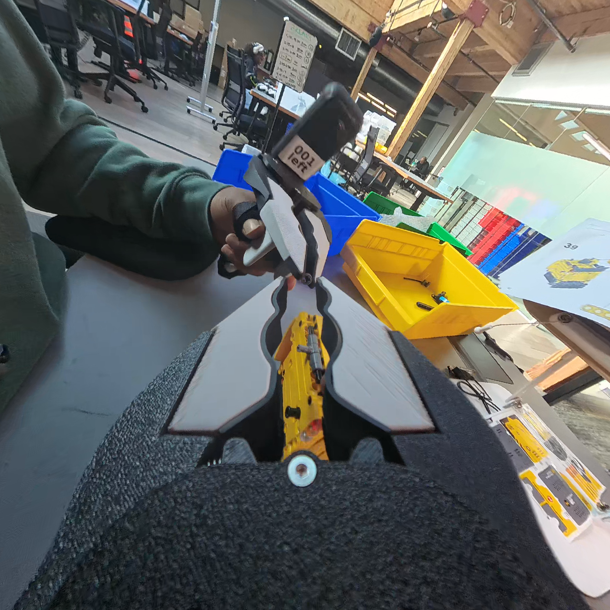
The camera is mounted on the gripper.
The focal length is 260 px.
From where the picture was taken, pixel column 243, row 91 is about 116.3 inches away.
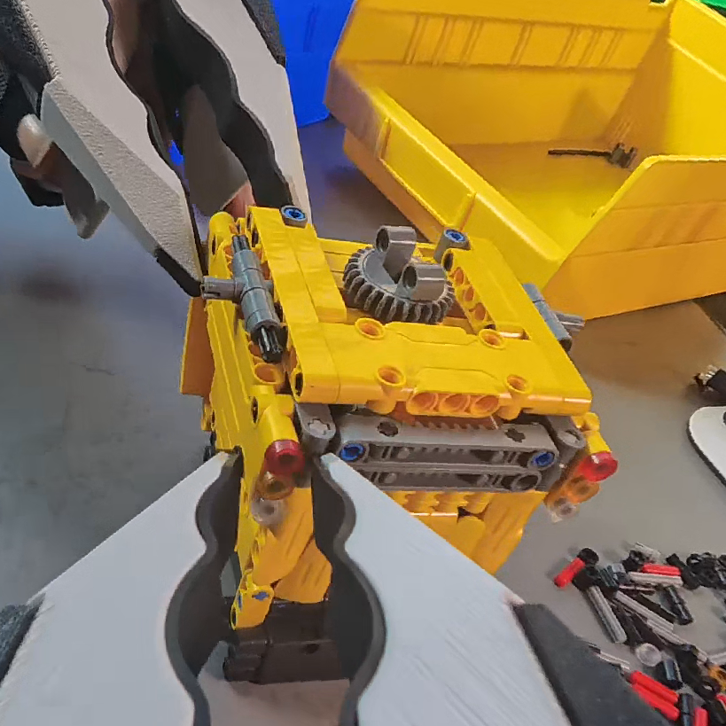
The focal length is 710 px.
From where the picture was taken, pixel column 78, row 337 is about 11.8 inches away.
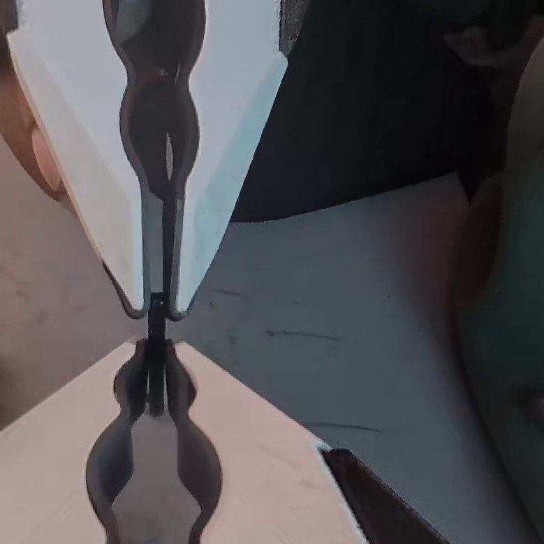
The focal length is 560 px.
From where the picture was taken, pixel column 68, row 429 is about 3.6 inches away.
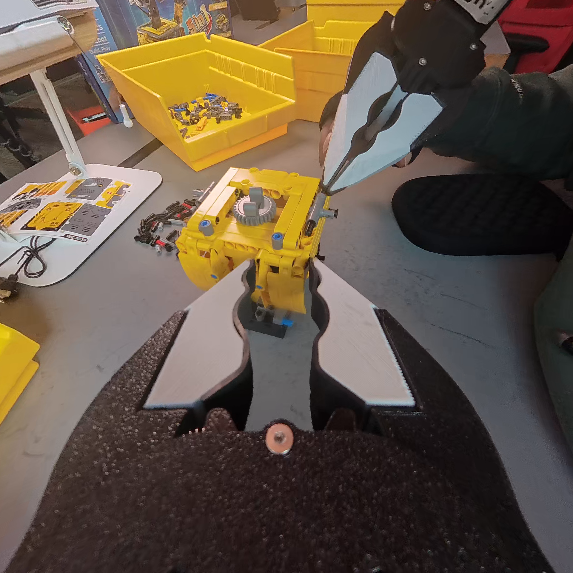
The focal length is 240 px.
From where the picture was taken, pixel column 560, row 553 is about 5.3 inches away.
